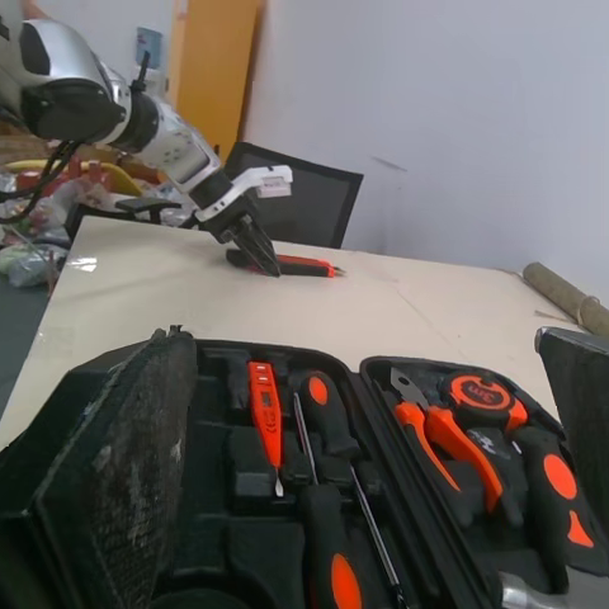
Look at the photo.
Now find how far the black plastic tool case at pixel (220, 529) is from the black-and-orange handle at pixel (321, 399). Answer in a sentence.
The 3D distance between the black-and-orange handle at pixel (321, 399) and the black plastic tool case at pixel (220, 529) comes to 4.6 inches.

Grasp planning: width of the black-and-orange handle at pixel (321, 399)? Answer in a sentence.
The black-and-orange handle at pixel (321, 399) has a width of 1.0 inches.

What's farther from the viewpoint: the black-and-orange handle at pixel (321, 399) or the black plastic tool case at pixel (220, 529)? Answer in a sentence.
Ranking the black-and-orange handle at pixel (321, 399) and the black plastic tool case at pixel (220, 529) by depth, the farther comes out as the black-and-orange handle.

